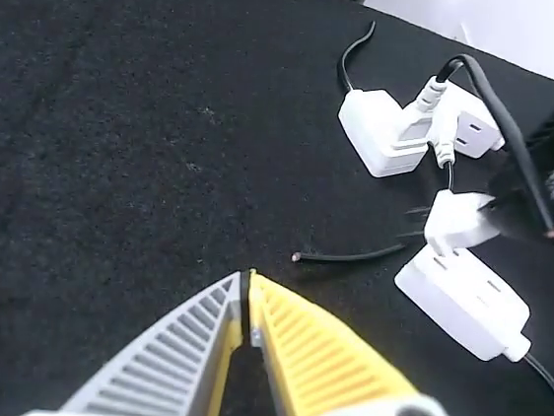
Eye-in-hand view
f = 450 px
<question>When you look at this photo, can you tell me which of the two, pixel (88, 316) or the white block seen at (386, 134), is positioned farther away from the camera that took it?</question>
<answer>the white block seen at (386, 134)</answer>
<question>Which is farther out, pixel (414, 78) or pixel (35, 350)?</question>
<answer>pixel (414, 78)</answer>
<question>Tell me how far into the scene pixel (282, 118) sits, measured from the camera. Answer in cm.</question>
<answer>about 24.2 cm</answer>
